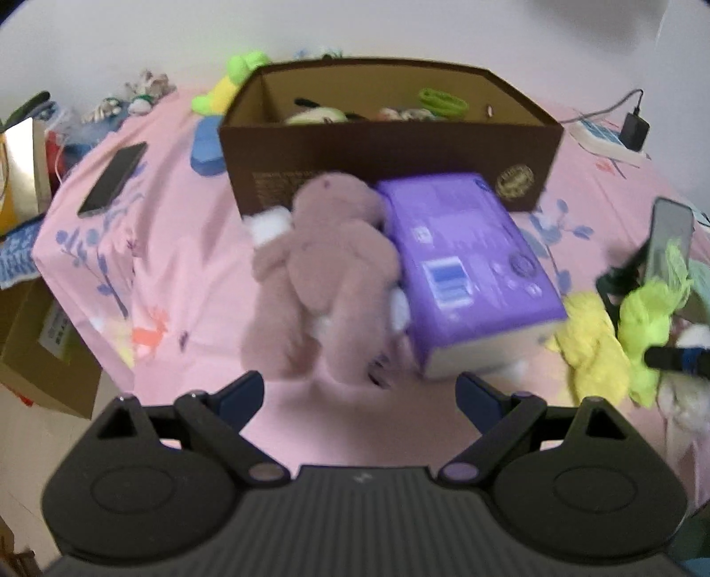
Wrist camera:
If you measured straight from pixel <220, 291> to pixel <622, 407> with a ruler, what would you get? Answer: 36.7 centimeters
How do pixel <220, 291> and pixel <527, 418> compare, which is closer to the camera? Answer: pixel <527, 418>
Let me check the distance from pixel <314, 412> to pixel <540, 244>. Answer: 28.0 centimeters
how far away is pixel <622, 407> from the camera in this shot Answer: 20.8 centimeters
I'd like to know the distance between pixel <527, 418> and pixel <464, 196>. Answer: 20.8 centimeters
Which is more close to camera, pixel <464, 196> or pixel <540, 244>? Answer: pixel <464, 196>
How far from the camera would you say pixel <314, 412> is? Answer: 21.2 centimeters
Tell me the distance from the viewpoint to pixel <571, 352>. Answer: 21.9 centimeters
